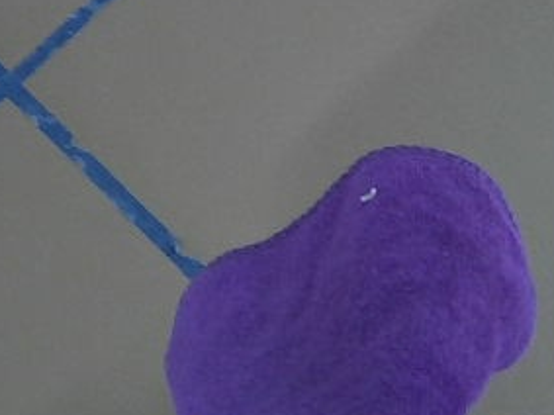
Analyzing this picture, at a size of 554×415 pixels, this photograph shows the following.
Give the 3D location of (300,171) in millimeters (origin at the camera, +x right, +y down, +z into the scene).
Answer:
(12, -18, 455)

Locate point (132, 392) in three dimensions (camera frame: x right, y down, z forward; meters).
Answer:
(-0.067, 0.085, 0.432)

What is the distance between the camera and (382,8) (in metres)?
0.48

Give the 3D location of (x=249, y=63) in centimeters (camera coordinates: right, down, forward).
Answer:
(-1.4, -7.6, 47.2)

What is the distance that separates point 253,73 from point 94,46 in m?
0.09

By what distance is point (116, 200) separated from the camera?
45.8 cm

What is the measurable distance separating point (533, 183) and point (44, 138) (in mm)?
249

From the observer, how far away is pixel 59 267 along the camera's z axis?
451 mm

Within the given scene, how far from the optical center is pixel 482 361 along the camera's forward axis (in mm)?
171

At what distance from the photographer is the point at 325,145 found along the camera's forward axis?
0.46 m

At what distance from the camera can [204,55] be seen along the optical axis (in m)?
0.47

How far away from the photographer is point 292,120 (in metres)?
0.46

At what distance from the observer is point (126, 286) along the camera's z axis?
446 millimetres

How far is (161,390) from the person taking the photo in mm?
432

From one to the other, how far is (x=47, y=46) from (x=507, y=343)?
0.37 metres

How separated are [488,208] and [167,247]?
284 mm

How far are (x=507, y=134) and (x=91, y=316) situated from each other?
22.4 cm

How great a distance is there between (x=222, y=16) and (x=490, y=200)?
1.055ft
